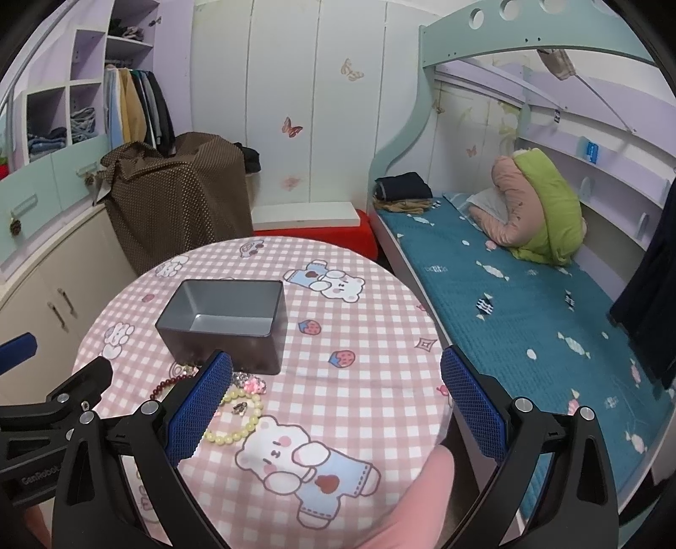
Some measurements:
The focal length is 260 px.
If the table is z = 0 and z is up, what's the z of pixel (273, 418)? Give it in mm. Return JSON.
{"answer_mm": 0}
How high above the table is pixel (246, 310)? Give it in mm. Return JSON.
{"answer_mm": 17}
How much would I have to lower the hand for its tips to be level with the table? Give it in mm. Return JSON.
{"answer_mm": 152}
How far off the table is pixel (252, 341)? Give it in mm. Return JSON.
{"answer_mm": 59}
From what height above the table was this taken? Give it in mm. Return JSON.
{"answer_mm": 257}
